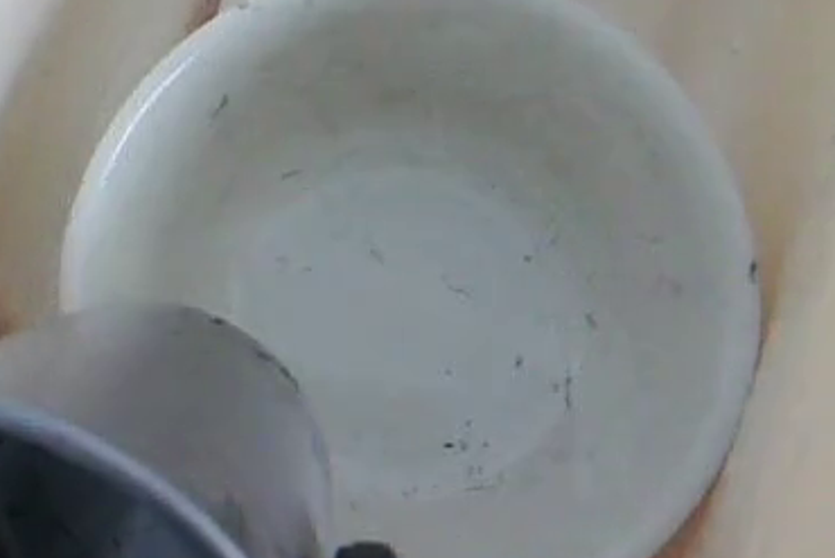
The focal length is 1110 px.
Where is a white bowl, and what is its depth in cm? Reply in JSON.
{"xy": [414, 170], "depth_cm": 26.5}
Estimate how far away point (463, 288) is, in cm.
26.2
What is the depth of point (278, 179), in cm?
26.2
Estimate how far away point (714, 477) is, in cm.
21.1
